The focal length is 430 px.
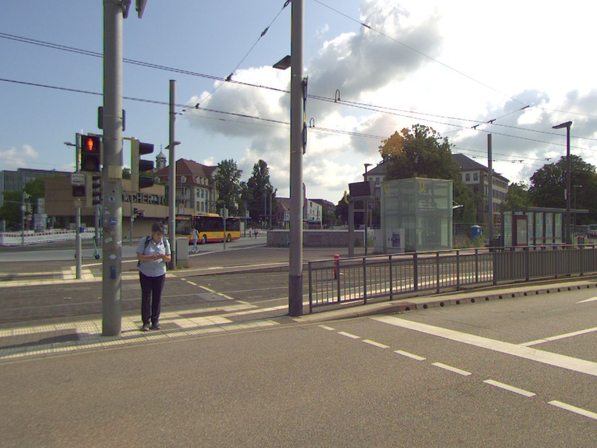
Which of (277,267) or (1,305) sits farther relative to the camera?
(277,267)

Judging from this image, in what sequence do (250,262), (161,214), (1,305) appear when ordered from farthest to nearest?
(161,214)
(250,262)
(1,305)

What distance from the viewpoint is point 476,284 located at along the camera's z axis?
10.8 metres

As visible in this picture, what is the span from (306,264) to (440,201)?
1134cm

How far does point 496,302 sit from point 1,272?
15088 mm

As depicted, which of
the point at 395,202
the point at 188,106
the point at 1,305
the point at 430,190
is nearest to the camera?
the point at 188,106

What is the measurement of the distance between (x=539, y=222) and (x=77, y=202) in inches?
2072

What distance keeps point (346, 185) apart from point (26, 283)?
33.1 ft

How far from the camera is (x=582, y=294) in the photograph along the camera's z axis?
1038 cm

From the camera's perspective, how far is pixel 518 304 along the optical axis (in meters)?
8.95

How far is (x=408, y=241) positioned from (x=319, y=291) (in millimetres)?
15177

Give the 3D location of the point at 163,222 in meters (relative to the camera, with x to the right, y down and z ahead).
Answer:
(-20.69, -0.24, 68.16)

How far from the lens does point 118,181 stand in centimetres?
1534

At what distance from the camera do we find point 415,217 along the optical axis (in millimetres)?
25375

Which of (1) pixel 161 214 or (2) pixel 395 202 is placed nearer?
(2) pixel 395 202

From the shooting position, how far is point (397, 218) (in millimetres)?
26546

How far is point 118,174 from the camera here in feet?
50.4

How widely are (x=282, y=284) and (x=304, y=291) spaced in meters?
1.61

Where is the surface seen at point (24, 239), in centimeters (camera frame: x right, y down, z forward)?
(-2398, 126, 3940)

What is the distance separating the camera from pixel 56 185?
5769 cm

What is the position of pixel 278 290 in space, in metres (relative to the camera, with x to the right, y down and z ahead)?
(-0.52, 1.70, 11.58)

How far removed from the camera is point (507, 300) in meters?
9.62

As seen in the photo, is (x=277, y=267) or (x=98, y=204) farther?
(x=98, y=204)
